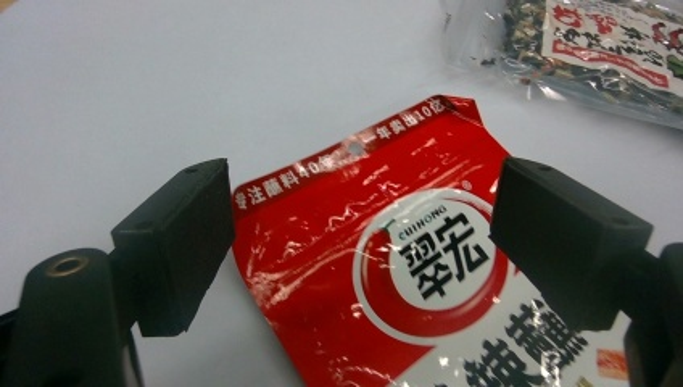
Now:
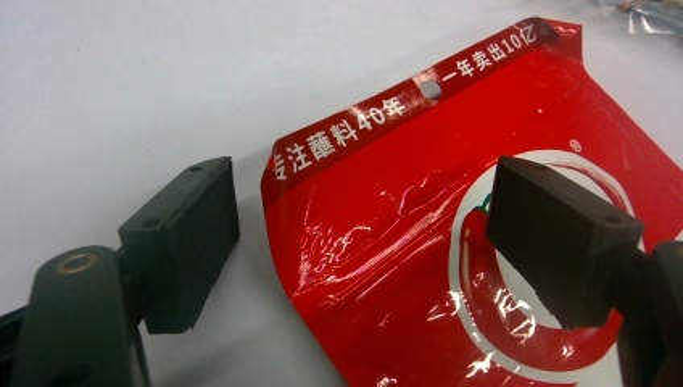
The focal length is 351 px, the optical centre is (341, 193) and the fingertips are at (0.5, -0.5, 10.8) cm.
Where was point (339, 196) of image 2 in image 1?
[284, 219]
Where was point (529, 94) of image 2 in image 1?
[435, 149]
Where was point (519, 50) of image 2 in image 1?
[429, 118]
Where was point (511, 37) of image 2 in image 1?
[423, 109]
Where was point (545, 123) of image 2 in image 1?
[444, 169]
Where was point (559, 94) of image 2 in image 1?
[459, 148]
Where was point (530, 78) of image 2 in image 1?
[437, 137]
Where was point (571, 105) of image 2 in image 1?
[467, 156]
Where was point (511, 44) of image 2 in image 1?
[422, 113]
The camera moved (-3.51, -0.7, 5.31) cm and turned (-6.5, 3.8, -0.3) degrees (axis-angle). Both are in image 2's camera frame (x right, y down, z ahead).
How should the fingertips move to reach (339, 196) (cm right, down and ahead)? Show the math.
Match in image 1: (284, 219)
Lens distortion: small
With the camera's turn undone = (284, 219) rotated by (6.5, -3.8, 0.3) degrees = (260, 179)
Parallax in x = 260 - 339 = -79 px
Pixels from centre = 260 - 341 = -81 px
Depth = (focal length * move right - pixels from centre * move ahead) / parallax = (351 * (-3.51) - (-81) * 5.31) / (-79) = (-1232.01 - (-430.11)) / (-79) = -801.9 / (-79) = 10.2 cm
Right of the camera = (x - centre x) * depth / focal length = (339 - 341) * 10.2 / 351 = -0.1 cm
Down from the camera = (y - centre y) * depth / focal length = (196 - 193) * 10.2 / 351 = 0.1 cm
From the fingertips = (right, down, depth) - fingertips = (-0.1, 0.1, 10.2) - (0.5, -0.5, 10.8) = (-0.6, 0.6, -0.6) cm
Between the fingers? yes
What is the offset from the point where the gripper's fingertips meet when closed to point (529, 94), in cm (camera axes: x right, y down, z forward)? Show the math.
Match in image 1: (435, 149)
Lens distortion: small
With the camera's turn undone = (435, 149) rotated by (6.5, -3.8, 0.3) degrees = (412, 109)
Parallax in x = 412 - 529 = -117 px
Pixels from centre = 412 - 341 = 71 px
Depth = (focal length * move right - pixels from centre * move ahead) / parallax = (351 * (-3.51) - 71 * 5.31) / (-117) = (-1232.01 - 377.01) / (-117) = -1609.02 / (-117) = 13.8 cm
Right of the camera = (x - centre x) * depth / focal length = (529 - 341) * 13.8 / 351 = 7.4 cm
Down from the camera = (y - centre y) * depth / focal length = (94 - 193) * 13.8 / 351 = -3.9 cm
From the fingertips = (right, down, depth) - fingertips = (7.4, -3.9, 13.8) - (0.5, -0.5, 10.8) = (6.9, -3.4, 3.0) cm
Between the fingers? no
